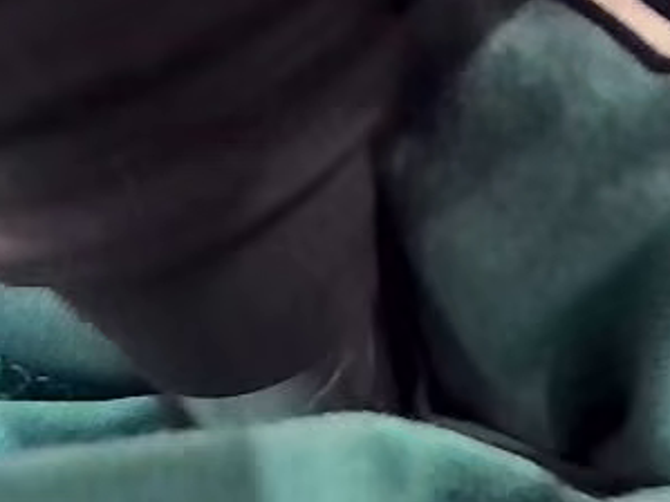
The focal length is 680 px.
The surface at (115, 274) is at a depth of 62 mm.
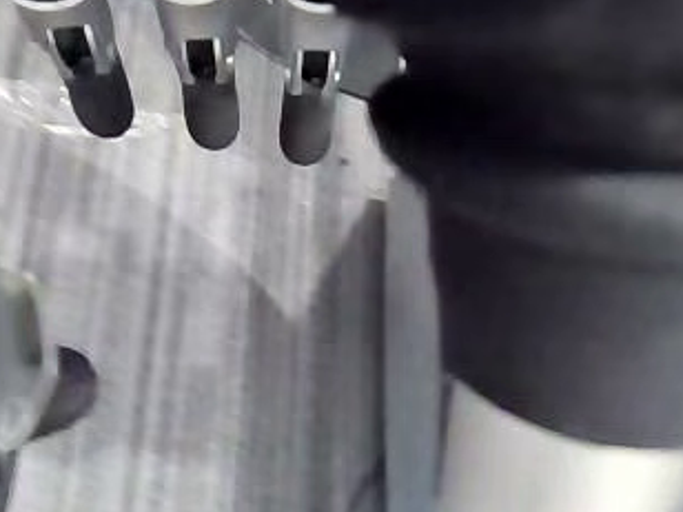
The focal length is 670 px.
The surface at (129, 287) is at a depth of 529 mm.
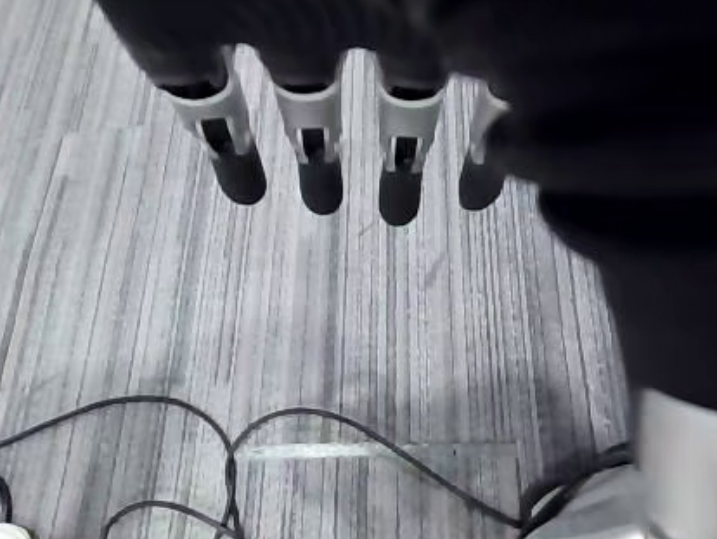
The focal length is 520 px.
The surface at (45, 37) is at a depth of 881 mm.
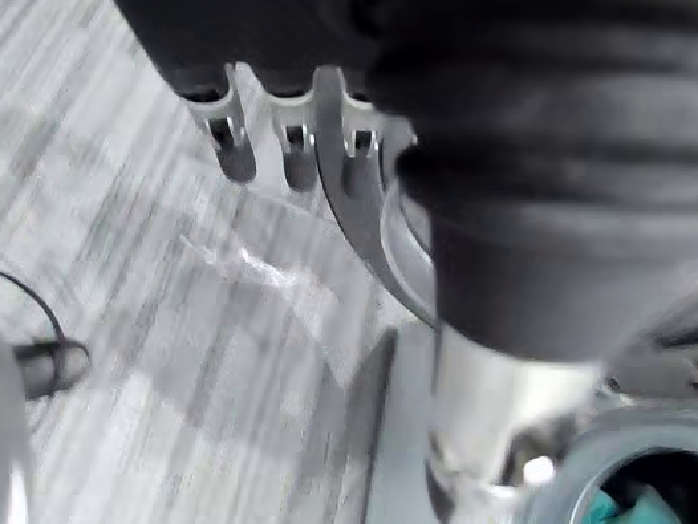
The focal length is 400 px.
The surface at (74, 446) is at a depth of 481 mm.
